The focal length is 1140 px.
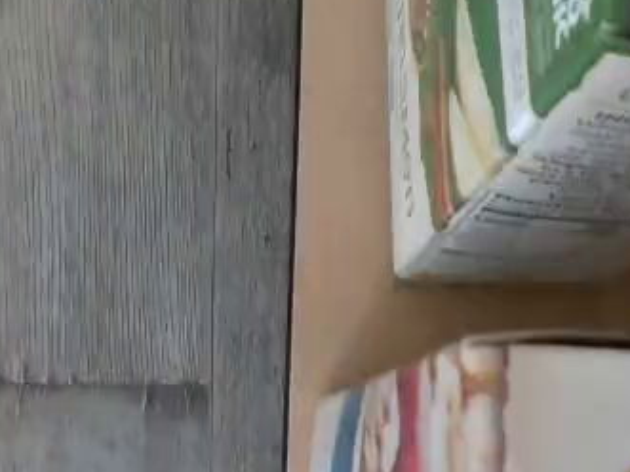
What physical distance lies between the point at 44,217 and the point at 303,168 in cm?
11.8

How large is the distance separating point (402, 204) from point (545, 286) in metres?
0.058

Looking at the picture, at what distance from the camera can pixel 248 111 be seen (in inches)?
17.00

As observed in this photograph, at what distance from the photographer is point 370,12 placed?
35.5cm

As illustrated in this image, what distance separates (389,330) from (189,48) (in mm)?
153

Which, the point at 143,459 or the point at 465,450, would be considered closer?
the point at 465,450

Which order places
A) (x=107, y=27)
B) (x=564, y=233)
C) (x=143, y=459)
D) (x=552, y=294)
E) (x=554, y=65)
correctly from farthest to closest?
(x=107, y=27) → (x=143, y=459) → (x=552, y=294) → (x=564, y=233) → (x=554, y=65)

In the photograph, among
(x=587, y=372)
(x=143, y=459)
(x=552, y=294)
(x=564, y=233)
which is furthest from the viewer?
(x=143, y=459)

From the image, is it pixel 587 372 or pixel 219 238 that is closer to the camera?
pixel 587 372

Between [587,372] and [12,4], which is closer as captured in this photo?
[587,372]

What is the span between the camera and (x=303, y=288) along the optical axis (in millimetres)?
340

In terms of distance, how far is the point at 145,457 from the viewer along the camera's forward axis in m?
0.405

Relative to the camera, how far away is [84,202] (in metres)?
0.423

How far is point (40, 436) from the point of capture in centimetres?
40.5

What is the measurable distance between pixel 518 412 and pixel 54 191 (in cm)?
31.6

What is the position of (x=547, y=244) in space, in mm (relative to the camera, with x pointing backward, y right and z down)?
(-263, 54, 2)

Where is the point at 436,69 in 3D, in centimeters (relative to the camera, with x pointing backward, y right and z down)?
(-24.9, 2.6, -3.6)

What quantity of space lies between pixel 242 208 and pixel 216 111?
0.037m

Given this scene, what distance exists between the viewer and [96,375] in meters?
0.410

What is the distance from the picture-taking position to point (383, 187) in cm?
34.5

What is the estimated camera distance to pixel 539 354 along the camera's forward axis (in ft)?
0.436

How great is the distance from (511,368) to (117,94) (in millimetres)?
320

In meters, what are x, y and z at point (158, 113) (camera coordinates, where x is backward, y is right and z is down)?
(-0.430, -0.056, -0.044)
